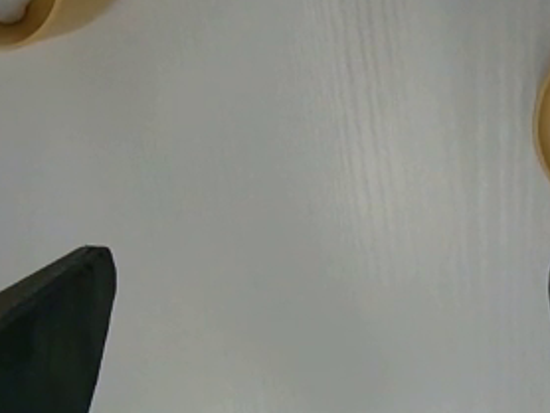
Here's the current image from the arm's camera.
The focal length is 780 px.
For this image, determine the depth of pixel (91, 218). [centimetres] Return JSON. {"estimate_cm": 38.3}
For this image, determine the depth of pixel (238, 24). [centimetres] Return JSON. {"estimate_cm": 30.8}
For this image, determine the depth of pixel (471, 376). [centimetres] Return JSON. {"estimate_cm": 32.5}
